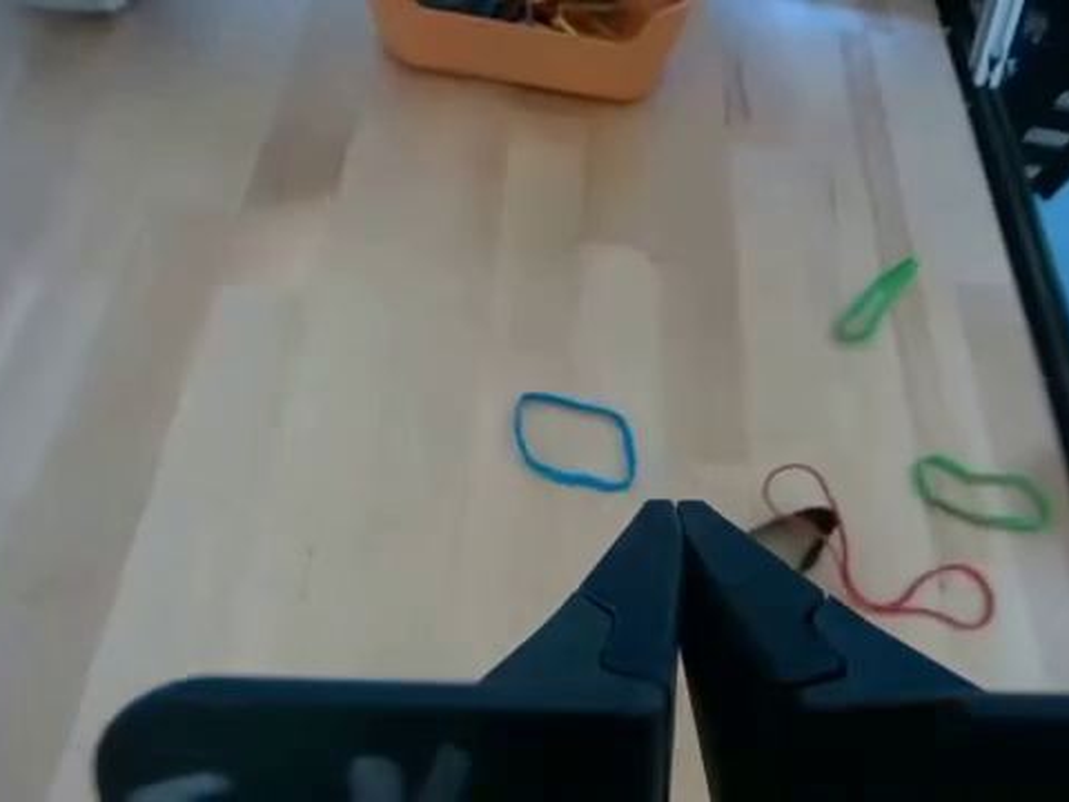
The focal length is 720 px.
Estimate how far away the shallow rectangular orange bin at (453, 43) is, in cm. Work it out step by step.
Physical size ≈ 17.3 cm
Opposite edges: (388, 50), (669, 50)
Apparent size = 669 − 388 = 281 px
Distance from the camera = focal length × physical size / apparent size = 720 × 17.3 / 281 = 44.3 cm
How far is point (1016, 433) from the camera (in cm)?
40.5
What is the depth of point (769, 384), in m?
0.394
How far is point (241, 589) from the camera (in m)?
0.307
